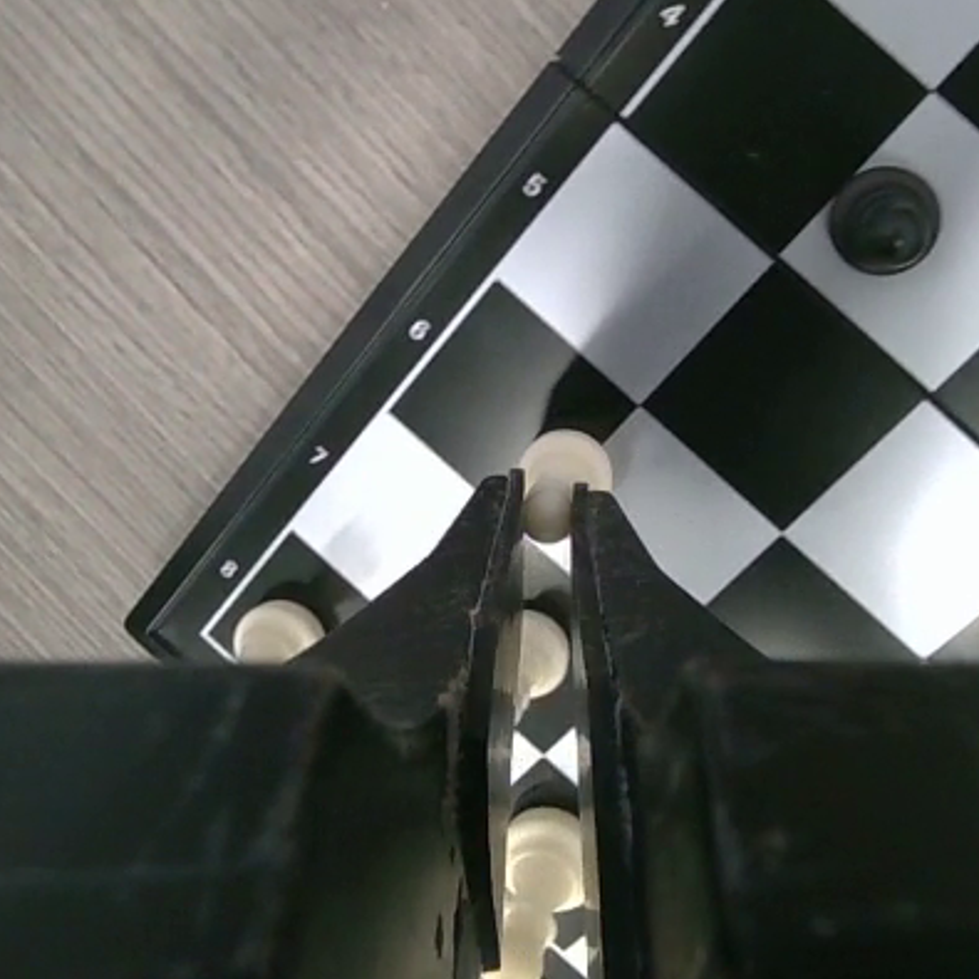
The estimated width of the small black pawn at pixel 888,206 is 0.6 inches.
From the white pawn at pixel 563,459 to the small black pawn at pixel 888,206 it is 2.4 inches.
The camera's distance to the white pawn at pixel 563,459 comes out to 6.2 inches.
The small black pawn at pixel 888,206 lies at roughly 5.3 inches from the camera.
